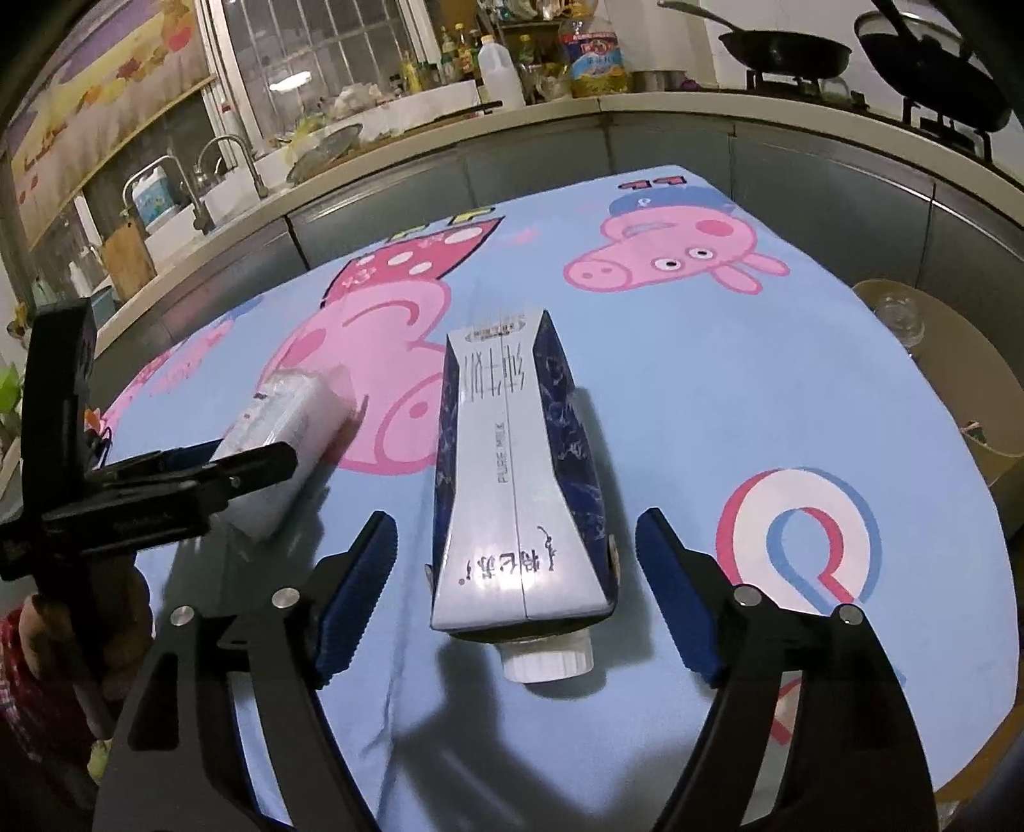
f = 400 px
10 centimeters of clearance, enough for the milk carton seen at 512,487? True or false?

True

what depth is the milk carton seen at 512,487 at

105 millimeters

